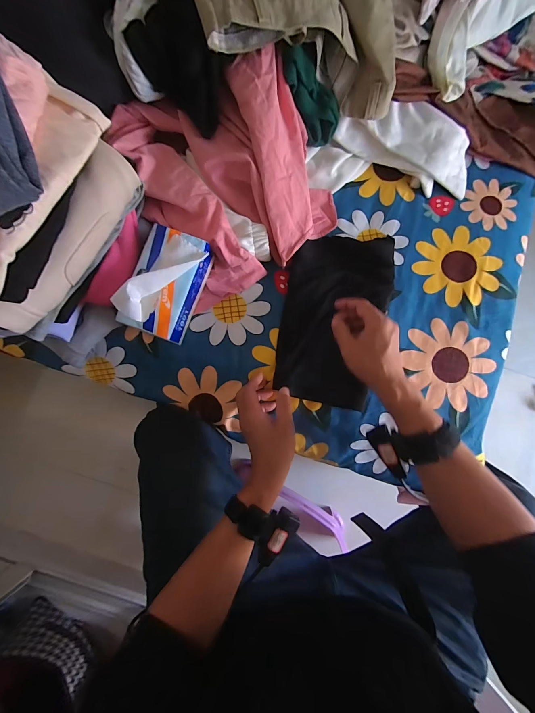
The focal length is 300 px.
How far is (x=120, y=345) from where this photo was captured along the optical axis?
0.49m

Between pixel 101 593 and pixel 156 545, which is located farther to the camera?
pixel 101 593

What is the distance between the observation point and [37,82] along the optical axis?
30.8 centimetres

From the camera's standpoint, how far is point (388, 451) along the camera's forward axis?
39.1 cm

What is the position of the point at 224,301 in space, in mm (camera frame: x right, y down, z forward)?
(-72, -92, 496)

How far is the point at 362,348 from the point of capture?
40.0 cm

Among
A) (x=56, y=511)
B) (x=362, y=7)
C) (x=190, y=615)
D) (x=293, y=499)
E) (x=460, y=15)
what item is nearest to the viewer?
(x=190, y=615)

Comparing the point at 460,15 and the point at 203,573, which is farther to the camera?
the point at 460,15

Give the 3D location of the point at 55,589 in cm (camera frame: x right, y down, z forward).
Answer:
(-59.4, 65.5, 82.9)

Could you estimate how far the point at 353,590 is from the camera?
43.0 centimetres

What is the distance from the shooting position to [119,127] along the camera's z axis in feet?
1.57

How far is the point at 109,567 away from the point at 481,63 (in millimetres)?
1617

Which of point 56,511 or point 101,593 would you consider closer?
point 101,593

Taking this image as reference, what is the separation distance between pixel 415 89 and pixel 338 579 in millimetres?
793

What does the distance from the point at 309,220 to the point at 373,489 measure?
2.694 ft

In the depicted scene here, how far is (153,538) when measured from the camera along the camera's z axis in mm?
447

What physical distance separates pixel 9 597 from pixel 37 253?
919 millimetres

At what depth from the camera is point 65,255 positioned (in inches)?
14.32

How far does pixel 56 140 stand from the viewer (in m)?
0.33

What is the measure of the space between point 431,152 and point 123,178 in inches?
20.36

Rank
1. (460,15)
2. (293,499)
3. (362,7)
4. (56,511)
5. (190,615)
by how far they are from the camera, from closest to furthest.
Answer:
(190,615), (362,7), (460,15), (293,499), (56,511)

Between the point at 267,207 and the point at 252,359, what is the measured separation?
240 mm

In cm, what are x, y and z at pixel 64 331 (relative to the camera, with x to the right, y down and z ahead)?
(-29.6, -3.7, 43.2)
